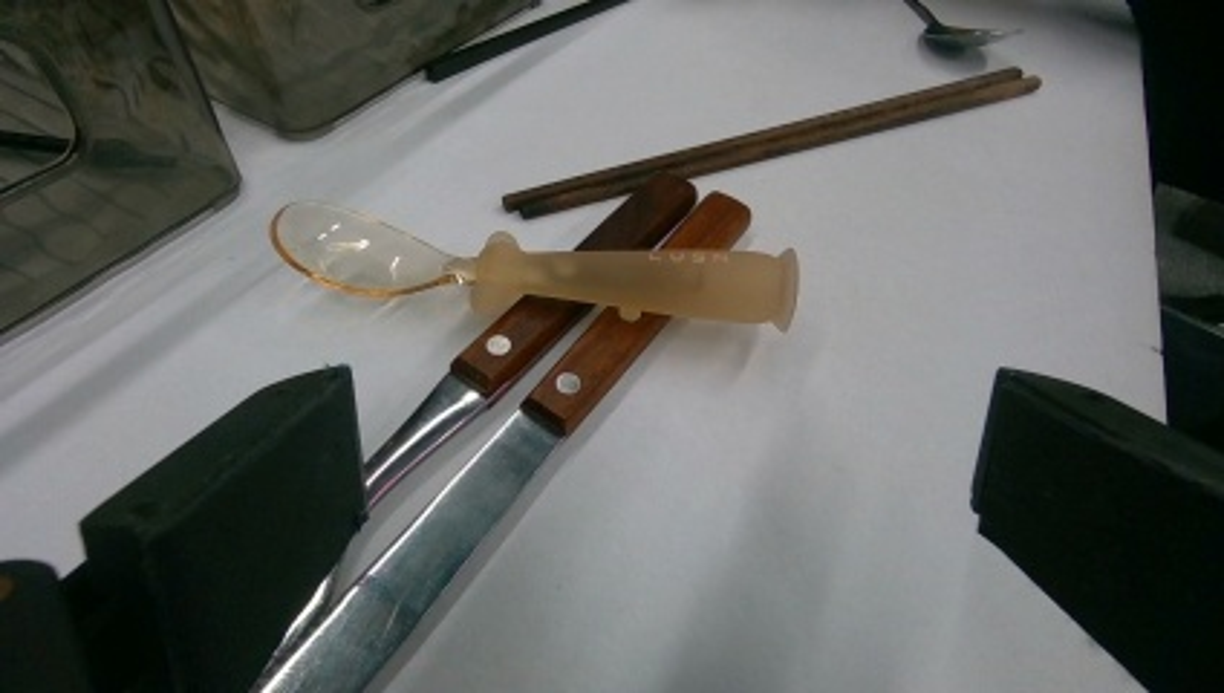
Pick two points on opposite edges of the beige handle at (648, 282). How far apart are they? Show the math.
True size: about 7.9 cm
Endpoints: (471, 273), (794, 290)
Size in the image = sqrt((794 - 471)^2 + (290 - 273)^2) = 323 px
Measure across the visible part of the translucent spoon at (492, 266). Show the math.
True size: about 12.6 cm
Endpoints: (276, 245), (796, 297)
Size in the image = sqrt((796 - 276)^2 + (297 - 245)^2) = 523 px
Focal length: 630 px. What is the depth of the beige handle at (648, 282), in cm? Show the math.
Distance = focal length * true size / size in the image = 630 * 7.9 / 323 = 15.4 cm
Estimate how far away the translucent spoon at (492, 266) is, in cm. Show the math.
Distance = focal length * true size / size in the image = 630 * 12.6 / 523 = 15.2 cm
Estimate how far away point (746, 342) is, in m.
0.17
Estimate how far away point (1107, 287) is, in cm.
19.8
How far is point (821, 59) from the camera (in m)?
0.28
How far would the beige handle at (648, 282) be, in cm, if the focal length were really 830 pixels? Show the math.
Distance = focal length * true size / size in the image = 830 * 7.9 / 323 = 20.3 cm
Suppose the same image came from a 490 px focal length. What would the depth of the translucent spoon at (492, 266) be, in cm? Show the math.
Distance = focal length * true size / size in the image = 490 * 12.6 / 523 = 11.8 cm
